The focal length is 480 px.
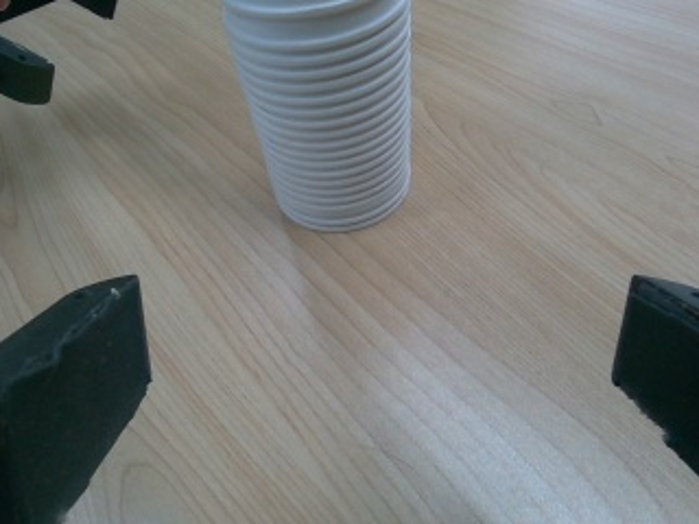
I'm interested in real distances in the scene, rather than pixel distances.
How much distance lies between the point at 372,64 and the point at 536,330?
0.402 ft

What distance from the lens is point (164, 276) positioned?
23.2 centimetres

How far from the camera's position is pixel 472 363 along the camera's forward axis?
0.189 m

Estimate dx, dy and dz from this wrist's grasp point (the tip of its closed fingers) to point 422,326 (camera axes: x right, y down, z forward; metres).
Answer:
(0.025, 0.021, 0.088)

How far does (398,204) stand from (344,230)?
31 mm

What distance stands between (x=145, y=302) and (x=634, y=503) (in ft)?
0.689

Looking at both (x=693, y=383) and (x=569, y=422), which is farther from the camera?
(x=569, y=422)

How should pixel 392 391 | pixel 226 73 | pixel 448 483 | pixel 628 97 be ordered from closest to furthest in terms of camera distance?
1. pixel 448 483
2. pixel 392 391
3. pixel 628 97
4. pixel 226 73

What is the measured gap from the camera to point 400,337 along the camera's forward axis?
0.199 m

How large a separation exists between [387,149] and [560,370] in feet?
0.373

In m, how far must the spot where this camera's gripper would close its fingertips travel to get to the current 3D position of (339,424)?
0.087

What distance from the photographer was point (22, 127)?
1.079ft

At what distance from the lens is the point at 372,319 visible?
205 mm

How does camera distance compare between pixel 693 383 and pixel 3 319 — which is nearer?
pixel 693 383

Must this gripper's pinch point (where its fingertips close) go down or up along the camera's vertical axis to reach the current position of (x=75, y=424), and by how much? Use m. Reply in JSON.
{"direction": "down", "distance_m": 0.017}

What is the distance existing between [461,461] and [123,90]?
1.095 ft

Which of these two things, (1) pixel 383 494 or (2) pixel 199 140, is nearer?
(1) pixel 383 494

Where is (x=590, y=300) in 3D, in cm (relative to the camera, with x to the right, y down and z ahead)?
(10.0, 1.6, 20.0)

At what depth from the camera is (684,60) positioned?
0.952 ft

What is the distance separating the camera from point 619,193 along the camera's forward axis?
233mm

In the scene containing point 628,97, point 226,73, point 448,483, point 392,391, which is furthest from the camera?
point 226,73

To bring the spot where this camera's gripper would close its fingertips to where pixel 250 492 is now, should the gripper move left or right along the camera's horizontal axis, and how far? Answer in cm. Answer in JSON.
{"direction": "left", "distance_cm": 4.1}

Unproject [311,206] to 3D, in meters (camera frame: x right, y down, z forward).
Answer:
(-0.018, -0.026, 0.224)

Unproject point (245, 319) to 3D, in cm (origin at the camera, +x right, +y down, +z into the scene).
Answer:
(-4.6, 2.6, 21.2)

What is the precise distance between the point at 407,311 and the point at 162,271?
0.401 feet

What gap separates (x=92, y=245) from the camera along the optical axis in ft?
0.821

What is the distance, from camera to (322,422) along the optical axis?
0.593ft
